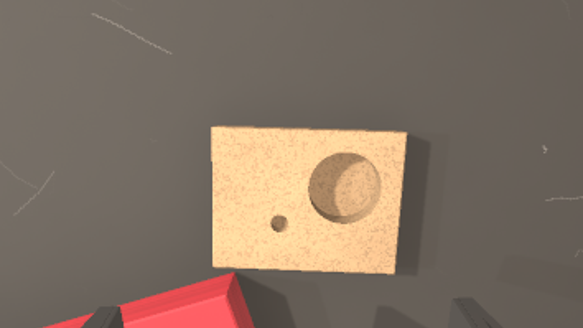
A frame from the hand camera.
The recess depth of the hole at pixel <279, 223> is 0.2 inches.
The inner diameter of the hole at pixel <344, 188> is 1.0 inches.
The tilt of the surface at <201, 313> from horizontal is 1 degree.
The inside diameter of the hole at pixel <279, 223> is 0.3 inches.
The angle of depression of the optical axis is 82 degrees.
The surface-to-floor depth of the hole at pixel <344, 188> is 0.4 inches.
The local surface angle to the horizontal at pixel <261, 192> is 0 degrees.
